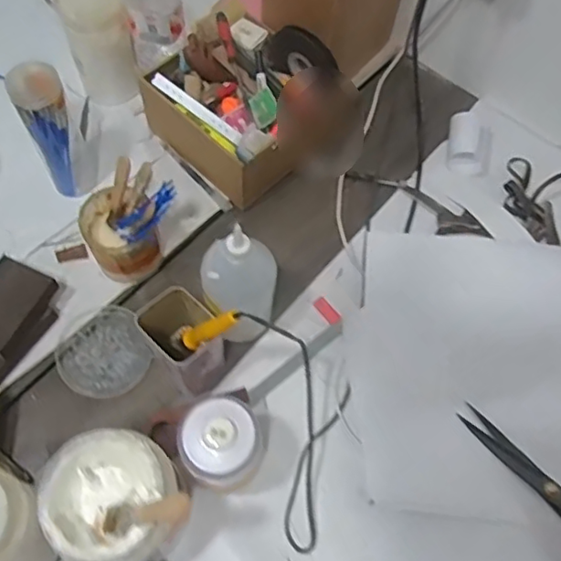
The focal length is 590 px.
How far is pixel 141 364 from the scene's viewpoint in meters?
0.685

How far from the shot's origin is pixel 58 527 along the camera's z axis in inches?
19.49

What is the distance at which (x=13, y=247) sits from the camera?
74.9 cm

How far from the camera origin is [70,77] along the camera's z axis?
86.2cm

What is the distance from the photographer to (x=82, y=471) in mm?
543

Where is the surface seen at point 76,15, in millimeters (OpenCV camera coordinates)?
(-258, -335, 728)

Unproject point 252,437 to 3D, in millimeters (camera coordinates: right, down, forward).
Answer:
(-25, 142, 541)

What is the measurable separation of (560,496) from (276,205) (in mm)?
487

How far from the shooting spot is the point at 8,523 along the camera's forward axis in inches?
18.46

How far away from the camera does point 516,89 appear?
0.816m

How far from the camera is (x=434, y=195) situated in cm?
80.0

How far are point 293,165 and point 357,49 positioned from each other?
0.581 feet

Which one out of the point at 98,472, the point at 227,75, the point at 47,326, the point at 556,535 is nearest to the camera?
the point at 98,472

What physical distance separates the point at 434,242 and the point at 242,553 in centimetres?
41.6

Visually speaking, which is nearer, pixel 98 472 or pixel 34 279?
pixel 98 472

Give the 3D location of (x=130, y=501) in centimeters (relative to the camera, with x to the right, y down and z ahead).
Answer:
(-13.5, 19.7, 53.5)

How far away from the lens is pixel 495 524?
0.626 metres

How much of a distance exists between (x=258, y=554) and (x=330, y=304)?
0.944 ft

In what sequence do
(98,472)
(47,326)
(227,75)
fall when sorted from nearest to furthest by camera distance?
(98,472)
(47,326)
(227,75)

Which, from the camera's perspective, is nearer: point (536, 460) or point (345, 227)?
point (536, 460)

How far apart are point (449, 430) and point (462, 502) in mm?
75

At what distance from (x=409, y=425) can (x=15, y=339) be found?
445 mm

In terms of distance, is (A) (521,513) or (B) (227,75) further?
(B) (227,75)
